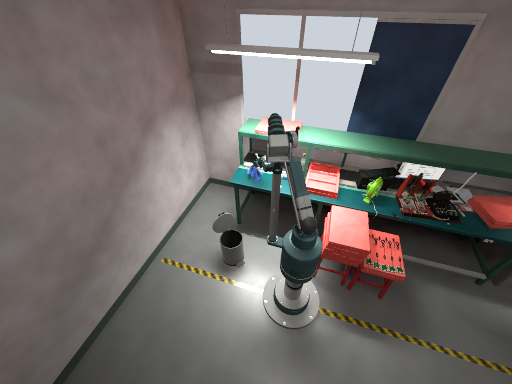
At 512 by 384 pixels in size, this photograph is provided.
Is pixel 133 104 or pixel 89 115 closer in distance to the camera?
pixel 89 115

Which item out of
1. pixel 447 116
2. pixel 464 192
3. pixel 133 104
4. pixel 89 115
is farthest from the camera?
pixel 464 192

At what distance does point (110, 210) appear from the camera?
1946mm

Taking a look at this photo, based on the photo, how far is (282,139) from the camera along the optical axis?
1175mm

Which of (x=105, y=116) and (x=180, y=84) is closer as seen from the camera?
(x=105, y=116)

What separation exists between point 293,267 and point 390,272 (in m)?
0.91

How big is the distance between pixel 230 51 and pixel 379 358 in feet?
9.14

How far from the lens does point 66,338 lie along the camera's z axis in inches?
70.78

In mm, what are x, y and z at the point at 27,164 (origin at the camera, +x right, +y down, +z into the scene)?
(-1315, -158, 1325)

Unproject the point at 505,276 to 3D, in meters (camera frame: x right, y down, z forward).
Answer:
(2.486, 0.842, 2.293)

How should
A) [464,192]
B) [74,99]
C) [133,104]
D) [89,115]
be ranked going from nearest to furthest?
[74,99]
[89,115]
[133,104]
[464,192]

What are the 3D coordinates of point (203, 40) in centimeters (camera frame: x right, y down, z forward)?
(-53.3, -153.8, 233.6)

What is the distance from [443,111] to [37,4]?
117.97 inches

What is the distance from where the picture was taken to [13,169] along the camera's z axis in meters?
1.27

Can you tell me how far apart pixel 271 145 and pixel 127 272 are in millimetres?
2055

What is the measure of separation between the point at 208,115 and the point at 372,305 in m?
2.79

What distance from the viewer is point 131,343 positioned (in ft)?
6.70

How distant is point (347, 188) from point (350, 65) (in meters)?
1.16

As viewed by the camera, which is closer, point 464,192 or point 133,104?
point 133,104

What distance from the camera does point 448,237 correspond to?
9.391ft

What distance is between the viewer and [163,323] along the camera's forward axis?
7.087ft

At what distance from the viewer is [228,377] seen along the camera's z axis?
186.2 cm

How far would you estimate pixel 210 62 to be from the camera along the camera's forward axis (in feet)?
8.06
